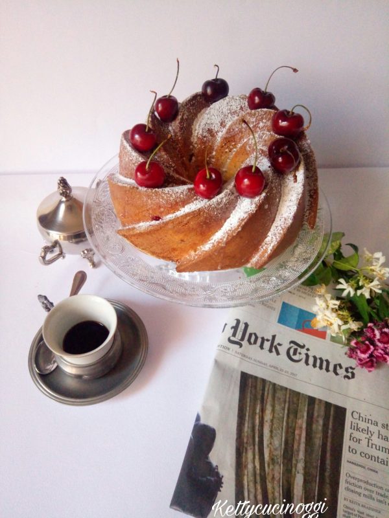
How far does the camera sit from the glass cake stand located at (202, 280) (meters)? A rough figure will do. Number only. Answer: 0.54
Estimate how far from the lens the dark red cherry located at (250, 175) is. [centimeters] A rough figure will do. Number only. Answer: 47
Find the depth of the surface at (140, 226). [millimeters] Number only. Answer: 518
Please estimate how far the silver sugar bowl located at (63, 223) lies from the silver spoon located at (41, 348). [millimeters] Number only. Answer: 157
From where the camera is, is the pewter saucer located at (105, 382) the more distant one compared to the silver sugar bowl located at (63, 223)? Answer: No.
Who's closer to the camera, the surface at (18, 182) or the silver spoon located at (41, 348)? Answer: silver spoon located at (41, 348)
